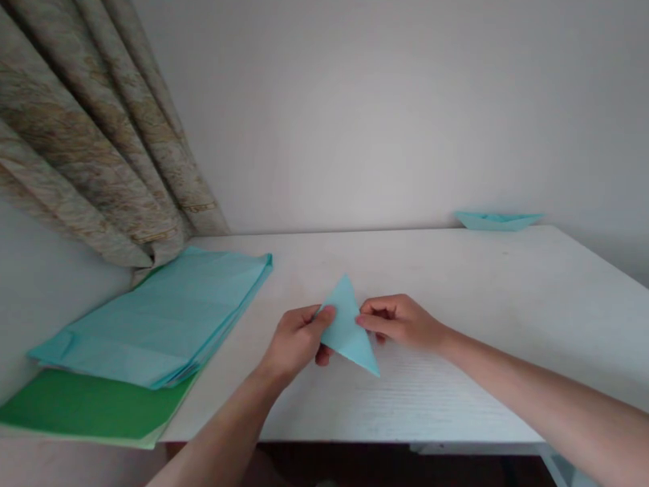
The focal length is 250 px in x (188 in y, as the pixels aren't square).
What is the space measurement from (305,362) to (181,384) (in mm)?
174

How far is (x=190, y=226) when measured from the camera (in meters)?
0.631

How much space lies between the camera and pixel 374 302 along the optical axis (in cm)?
33.0

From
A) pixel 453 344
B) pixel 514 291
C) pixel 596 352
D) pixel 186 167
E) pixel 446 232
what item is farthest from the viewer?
pixel 446 232

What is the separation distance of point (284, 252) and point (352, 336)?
30.8cm

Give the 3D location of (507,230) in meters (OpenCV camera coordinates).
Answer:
(0.444, -0.040, 0.564)

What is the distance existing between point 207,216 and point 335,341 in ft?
1.511

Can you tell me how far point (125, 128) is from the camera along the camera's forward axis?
0.328 meters

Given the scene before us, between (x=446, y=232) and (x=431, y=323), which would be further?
(x=446, y=232)

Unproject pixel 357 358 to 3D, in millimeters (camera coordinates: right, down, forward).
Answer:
(39, 170, 305)

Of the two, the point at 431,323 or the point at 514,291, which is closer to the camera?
the point at 431,323

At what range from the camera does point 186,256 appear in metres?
0.572

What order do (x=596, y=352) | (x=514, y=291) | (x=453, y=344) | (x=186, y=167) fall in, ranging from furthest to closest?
(x=186, y=167), (x=514, y=291), (x=596, y=352), (x=453, y=344)

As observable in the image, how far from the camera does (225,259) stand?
0.547m

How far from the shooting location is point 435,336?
288mm

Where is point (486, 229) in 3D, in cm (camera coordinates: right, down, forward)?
(39.7, -4.3, 57.5)

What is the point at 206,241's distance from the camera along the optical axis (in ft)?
2.137

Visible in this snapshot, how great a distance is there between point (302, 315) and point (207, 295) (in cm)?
22.4

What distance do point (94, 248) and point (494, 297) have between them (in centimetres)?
61.8

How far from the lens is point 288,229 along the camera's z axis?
0.639m

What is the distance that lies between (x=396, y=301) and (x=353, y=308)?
0.056 meters

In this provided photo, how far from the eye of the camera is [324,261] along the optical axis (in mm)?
532
